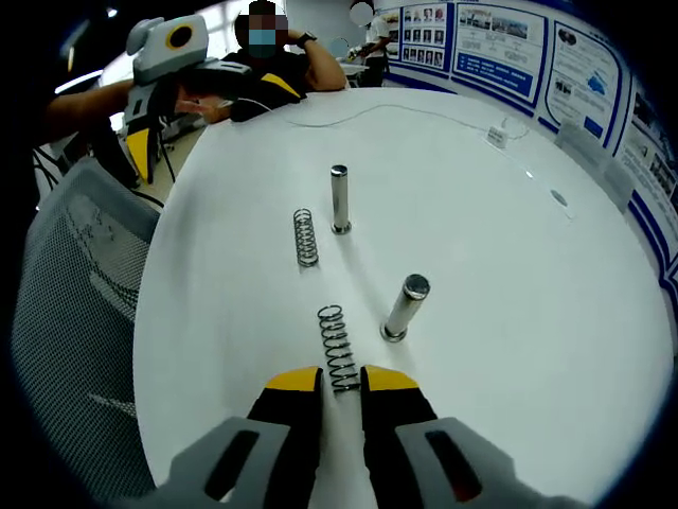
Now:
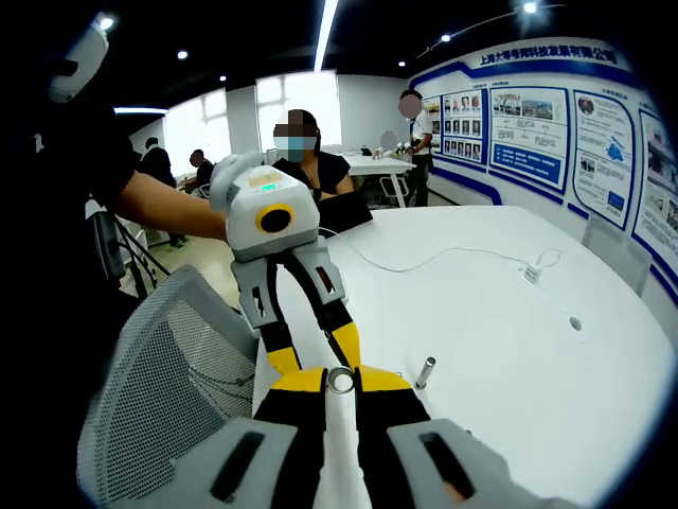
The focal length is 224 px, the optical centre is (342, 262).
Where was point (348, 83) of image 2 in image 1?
[298, 1]
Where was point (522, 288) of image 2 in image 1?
[486, 149]
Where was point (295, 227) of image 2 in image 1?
moved
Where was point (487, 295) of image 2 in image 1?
[440, 147]
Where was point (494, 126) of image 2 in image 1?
[459, 36]
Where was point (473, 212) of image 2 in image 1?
[426, 94]
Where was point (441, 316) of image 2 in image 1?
[376, 160]
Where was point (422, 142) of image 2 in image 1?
[376, 45]
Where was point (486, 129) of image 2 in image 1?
[450, 39]
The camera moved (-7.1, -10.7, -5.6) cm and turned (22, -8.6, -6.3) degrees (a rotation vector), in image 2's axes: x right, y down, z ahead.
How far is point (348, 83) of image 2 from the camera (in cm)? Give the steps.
Same point in image 1: (298, 1)
Lens distortion: too large to triangulate
Depth: about 336.8 cm
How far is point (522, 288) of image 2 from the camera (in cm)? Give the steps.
Same point in image 1: (486, 149)
Lens distortion: too large to triangulate
Depth: about 37.1 cm
